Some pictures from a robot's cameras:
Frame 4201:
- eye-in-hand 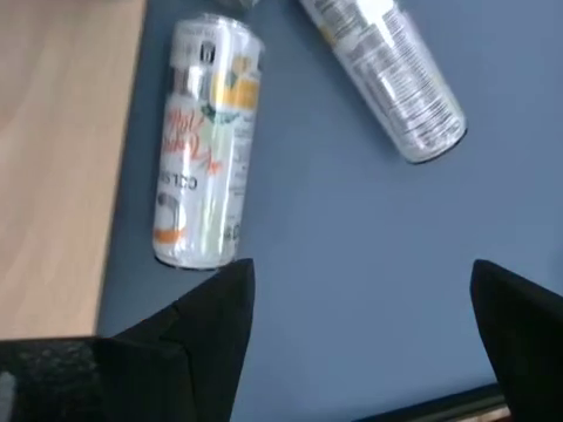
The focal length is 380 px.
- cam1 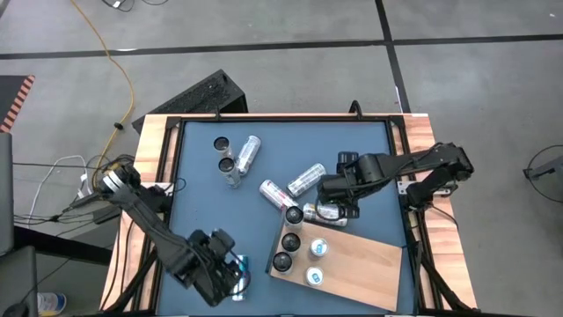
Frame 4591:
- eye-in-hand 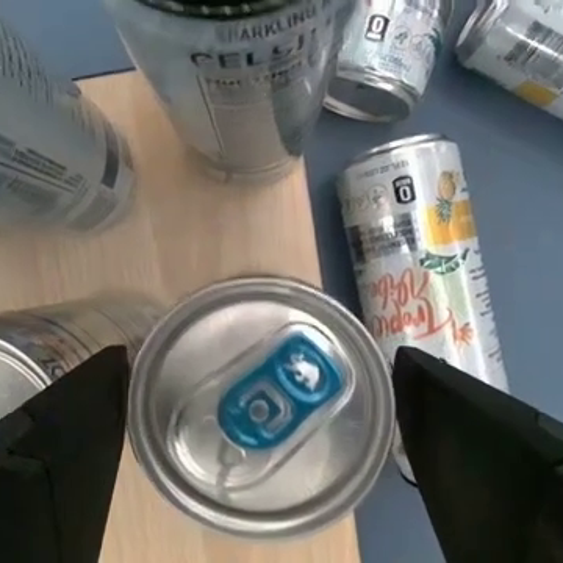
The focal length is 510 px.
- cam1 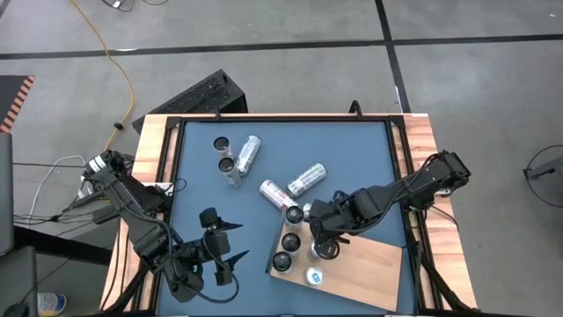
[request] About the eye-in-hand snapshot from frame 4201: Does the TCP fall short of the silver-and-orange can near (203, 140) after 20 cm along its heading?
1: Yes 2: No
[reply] 2: No
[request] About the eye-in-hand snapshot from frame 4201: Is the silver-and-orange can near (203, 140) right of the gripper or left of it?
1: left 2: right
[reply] 1: left
